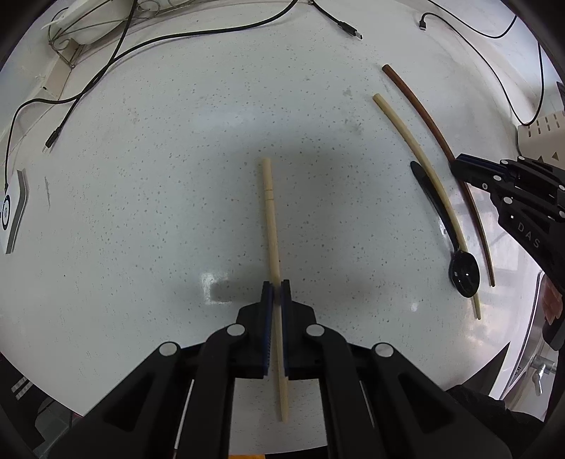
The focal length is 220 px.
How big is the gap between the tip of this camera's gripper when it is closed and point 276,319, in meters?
0.020

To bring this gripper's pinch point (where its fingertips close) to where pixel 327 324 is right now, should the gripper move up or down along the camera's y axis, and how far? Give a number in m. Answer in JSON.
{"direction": "down", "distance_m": 0.026}

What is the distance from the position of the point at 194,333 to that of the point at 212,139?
0.436 feet

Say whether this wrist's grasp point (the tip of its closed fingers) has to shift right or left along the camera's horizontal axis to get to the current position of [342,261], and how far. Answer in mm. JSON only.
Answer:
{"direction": "right", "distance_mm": 41}

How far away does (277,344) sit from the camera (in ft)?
0.443

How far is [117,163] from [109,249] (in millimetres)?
65

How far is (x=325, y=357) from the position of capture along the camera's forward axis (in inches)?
2.50

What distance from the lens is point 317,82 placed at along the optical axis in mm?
136

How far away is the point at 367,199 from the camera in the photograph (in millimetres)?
140

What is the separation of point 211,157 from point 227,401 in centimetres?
13.3

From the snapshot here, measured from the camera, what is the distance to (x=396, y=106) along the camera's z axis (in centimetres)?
14.1

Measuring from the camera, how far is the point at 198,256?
0.132m

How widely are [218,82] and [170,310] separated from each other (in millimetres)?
172

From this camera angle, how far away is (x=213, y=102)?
0.131 metres

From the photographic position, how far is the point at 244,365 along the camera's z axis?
65 millimetres

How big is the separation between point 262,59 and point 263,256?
0.513 ft

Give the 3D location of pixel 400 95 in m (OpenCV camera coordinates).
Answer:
(0.108, -0.126, 0.141)

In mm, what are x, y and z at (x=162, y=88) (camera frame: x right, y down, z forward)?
(-94, -120, 126)

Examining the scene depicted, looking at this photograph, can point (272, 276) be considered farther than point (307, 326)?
Yes

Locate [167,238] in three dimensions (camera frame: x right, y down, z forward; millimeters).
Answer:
(-74, 1, 130)

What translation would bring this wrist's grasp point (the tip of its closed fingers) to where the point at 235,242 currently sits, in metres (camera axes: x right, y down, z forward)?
(-0.027, -0.031, 0.003)

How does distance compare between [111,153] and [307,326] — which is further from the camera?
[111,153]

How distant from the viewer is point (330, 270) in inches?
5.44
